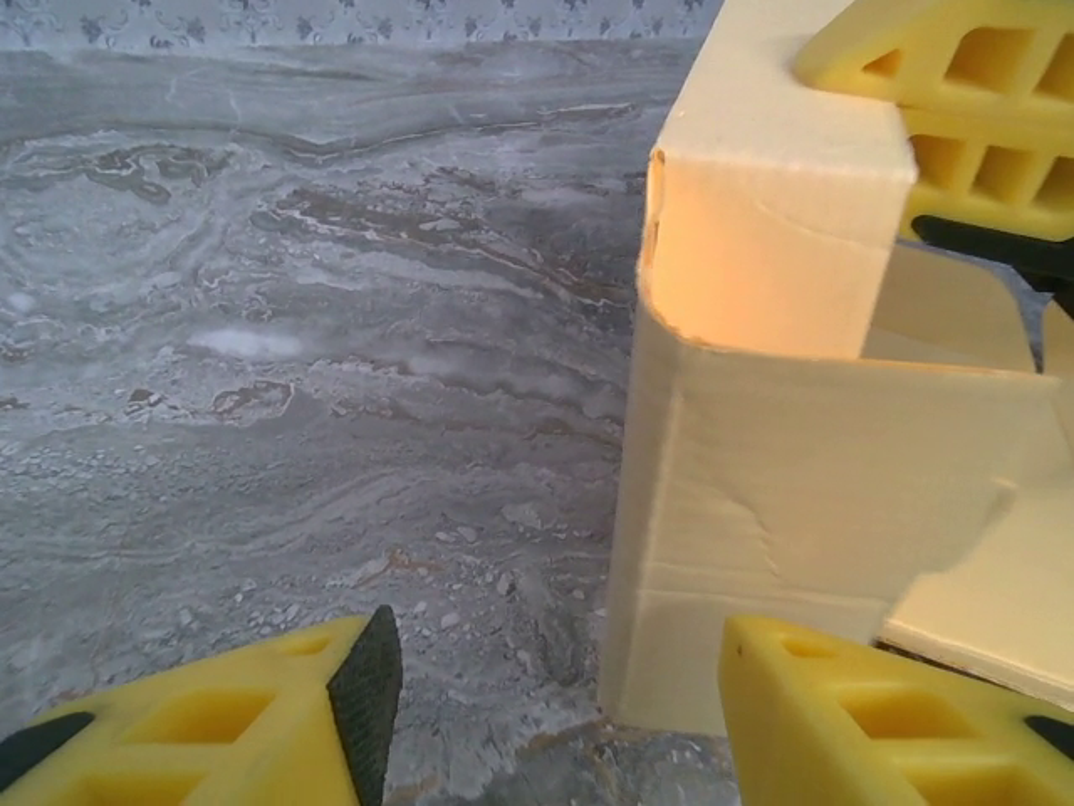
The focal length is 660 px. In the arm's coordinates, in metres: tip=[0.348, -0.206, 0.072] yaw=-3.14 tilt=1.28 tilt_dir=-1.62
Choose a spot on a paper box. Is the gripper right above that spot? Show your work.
Paper box: pixel (848, 429)
Going straight down, the gripper lands at: (511, 782)
Offset right in the image: about 0.028 m
Offset up in the image: about 0.009 m
Image right, in the arm's axes = (cos(yaw), sin(yaw)) = (cos(-3.14), sin(-3.14)) = (-1.000, -0.002)
Image up, in the arm's axes = (-sin(yaw), cos(yaw)) = (0.002, -1.000)
Move = offset right * image right + offset up * image up = 0.028 * (-1.000, -0.002) + 0.009 * (0.002, -1.000) = (-0.028, -0.009) m
New position = tip + move = (0.348, -0.206) + (-0.028, -0.009) = (0.320, -0.215) m
Length of the move = sqrt((-0.028)^2 + (-0.009)^2) = 0.029 m
Lined up (within 0.02 m)? 0.029 >= 0.02, so no
